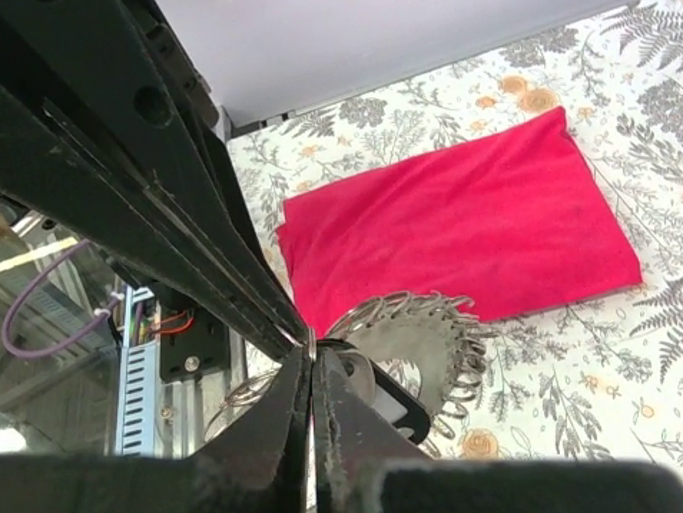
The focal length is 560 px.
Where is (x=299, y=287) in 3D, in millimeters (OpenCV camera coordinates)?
(-40, 30, 532)

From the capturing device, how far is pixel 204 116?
7.36 inches

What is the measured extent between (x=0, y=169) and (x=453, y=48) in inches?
27.49

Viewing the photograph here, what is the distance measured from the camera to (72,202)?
5.04 inches

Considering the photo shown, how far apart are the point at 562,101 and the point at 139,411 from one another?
0.539 meters

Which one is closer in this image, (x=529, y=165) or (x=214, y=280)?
(x=214, y=280)

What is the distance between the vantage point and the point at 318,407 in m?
0.104

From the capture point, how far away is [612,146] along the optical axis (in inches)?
22.21

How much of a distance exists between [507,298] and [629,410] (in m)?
0.123

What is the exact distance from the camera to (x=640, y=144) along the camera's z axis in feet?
1.829

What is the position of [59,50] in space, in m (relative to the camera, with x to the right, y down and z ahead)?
(-0.057, -0.041, 0.112)

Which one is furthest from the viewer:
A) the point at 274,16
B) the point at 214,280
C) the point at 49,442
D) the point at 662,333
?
the point at 274,16

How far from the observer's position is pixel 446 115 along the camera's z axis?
0.650 meters

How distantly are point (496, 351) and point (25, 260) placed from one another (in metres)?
0.580

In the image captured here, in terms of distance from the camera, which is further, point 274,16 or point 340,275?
point 274,16

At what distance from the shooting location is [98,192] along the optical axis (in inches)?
5.11

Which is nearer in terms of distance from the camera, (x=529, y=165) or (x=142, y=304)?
(x=529, y=165)

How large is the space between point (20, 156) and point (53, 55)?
0.023 meters

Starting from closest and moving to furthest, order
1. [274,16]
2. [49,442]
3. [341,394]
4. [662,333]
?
[341,394], [662,333], [49,442], [274,16]

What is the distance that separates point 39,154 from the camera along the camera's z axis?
120 millimetres

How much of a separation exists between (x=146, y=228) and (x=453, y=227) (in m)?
0.426

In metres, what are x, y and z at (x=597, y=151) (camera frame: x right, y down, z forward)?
(0.251, -0.103, 0.565)

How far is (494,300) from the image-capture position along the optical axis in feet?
1.563
